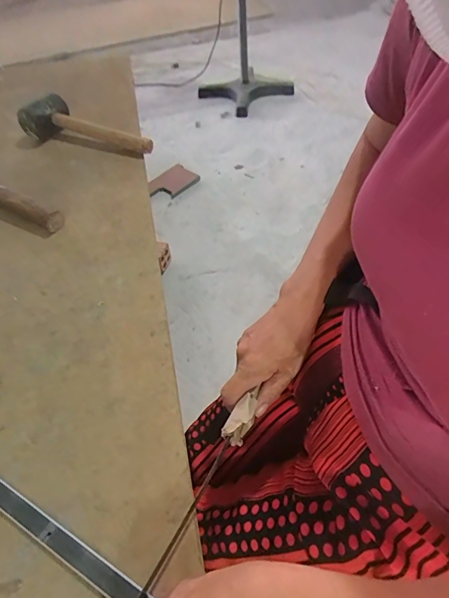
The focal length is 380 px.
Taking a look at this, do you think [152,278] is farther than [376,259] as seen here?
Yes

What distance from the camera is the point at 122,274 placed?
50.3 centimetres

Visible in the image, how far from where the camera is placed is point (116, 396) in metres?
0.397

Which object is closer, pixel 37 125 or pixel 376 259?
pixel 376 259

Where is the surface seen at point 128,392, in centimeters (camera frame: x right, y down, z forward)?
(-10.0, 9.7, 39.9)

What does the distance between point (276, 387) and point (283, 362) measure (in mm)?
26

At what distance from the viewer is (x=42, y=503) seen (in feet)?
1.108

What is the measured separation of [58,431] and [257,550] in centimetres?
22.6

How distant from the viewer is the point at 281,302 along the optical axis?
0.387 m

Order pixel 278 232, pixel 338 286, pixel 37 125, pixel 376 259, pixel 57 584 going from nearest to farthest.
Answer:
1. pixel 376 259
2. pixel 57 584
3. pixel 338 286
4. pixel 37 125
5. pixel 278 232

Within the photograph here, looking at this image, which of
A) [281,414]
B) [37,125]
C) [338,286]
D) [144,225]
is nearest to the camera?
[338,286]

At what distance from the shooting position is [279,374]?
0.368m

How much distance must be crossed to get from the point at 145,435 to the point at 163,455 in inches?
1.04

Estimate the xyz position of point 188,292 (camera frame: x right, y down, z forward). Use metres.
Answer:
(-0.113, -0.021, 1.220)

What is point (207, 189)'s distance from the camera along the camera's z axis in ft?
5.233

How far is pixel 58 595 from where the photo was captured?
0.978 ft

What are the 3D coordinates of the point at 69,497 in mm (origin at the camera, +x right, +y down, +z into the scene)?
(-137, 175, 339)

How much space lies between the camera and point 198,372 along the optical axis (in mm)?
1078

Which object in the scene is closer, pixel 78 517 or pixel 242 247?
pixel 78 517

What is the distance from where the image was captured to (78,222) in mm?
564

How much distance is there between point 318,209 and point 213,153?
616mm

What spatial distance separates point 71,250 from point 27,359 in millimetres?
175

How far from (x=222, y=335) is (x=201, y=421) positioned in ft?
1.996
